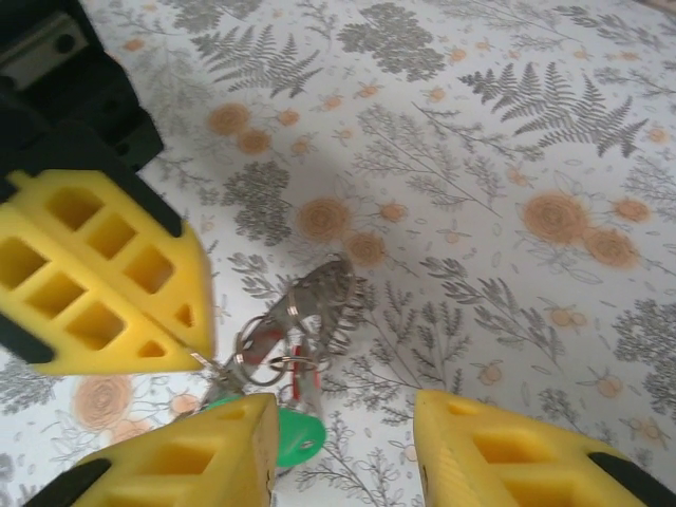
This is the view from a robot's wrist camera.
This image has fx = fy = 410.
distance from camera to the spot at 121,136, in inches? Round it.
6

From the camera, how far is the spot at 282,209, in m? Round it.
0.33

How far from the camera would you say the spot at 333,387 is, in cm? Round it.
26

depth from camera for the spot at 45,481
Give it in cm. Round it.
25

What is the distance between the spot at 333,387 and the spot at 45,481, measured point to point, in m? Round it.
0.18

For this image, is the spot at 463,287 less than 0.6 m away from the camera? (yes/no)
yes

